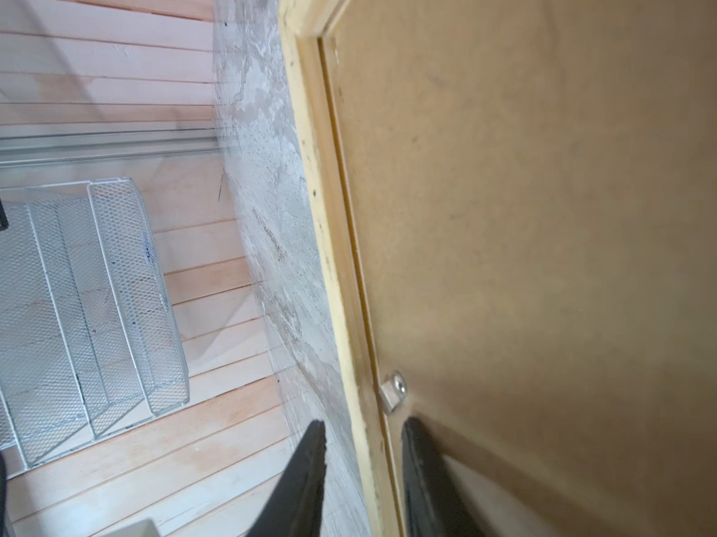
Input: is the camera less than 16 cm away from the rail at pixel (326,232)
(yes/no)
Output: yes
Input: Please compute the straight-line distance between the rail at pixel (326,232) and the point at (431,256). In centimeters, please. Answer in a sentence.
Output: Taking depth into account, the rail at pixel (326,232) and the point at (431,256) are 4.2 cm apart.
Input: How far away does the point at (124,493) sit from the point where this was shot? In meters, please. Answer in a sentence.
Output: The distance between the lens and the point at (124,493) is 0.552 m.
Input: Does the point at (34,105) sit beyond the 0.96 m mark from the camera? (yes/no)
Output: no
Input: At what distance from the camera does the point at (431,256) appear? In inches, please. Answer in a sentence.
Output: From the viewpoint of this photo, the point at (431,256) is 2.9 in away.
